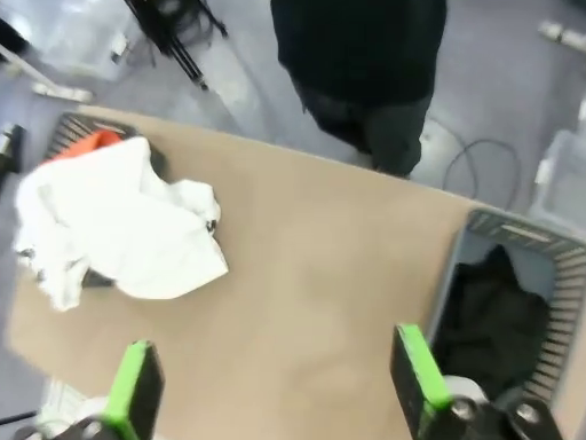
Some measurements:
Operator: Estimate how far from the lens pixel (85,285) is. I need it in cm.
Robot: 65.6
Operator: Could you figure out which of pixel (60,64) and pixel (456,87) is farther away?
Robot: pixel (60,64)
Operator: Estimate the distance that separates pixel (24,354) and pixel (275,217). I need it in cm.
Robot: 66.5
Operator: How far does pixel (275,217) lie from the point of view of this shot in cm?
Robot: 72.5
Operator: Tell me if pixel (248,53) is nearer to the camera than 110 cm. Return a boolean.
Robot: false
